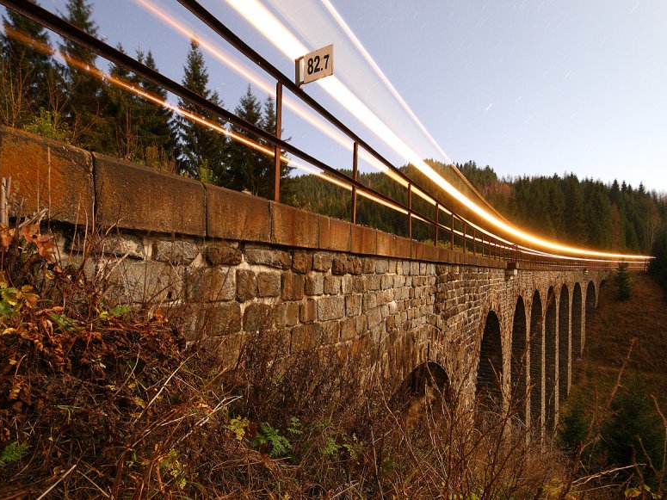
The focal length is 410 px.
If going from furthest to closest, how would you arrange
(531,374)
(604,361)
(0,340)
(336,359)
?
(604,361) → (531,374) → (336,359) → (0,340)

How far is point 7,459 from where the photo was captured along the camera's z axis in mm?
1321

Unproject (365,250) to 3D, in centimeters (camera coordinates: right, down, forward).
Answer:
(35, 1, 451)

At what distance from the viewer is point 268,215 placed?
9.92 ft

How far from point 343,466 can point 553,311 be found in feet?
92.0

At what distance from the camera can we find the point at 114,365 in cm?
171

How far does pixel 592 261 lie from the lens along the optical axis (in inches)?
1884

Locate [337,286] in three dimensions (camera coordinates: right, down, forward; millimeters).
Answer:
(43, 357, 4082)

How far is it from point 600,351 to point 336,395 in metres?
42.9

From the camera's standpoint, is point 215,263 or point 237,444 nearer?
point 237,444

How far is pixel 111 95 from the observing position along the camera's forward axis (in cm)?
1070

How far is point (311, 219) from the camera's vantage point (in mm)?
3519

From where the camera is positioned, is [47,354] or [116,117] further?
[116,117]

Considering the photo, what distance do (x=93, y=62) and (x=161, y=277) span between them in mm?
12957

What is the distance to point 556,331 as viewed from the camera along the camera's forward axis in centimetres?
2671

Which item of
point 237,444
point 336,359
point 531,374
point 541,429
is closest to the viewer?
point 237,444

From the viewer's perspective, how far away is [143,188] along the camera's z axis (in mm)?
2154

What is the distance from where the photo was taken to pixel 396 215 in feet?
175

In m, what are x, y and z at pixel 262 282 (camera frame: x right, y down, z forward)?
(-0.52, 0.24, 3.08)

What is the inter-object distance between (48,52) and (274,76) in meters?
10.9

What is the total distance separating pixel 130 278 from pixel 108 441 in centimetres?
91

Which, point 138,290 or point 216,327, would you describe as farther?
point 216,327

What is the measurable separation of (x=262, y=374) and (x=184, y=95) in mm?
1805
